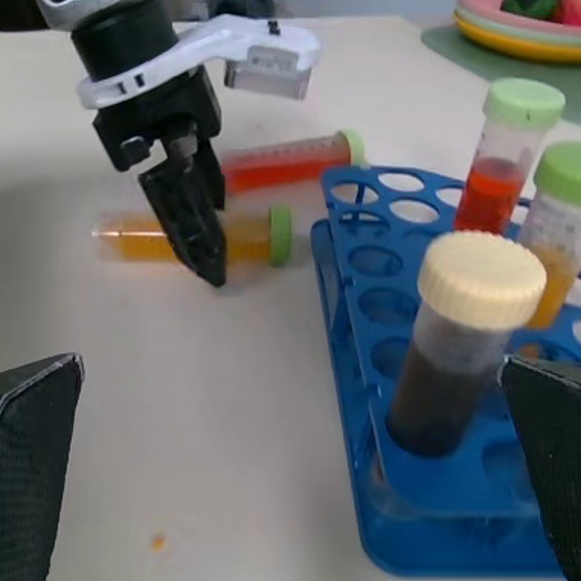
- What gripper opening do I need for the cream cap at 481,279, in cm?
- I'd estimate 3.2 cm.
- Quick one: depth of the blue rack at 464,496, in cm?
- I'd estimate 19.2 cm.
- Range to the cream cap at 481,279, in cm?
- That's 16.1 cm.
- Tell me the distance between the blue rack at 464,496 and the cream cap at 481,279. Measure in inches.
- Somewhere around 2.9 in.
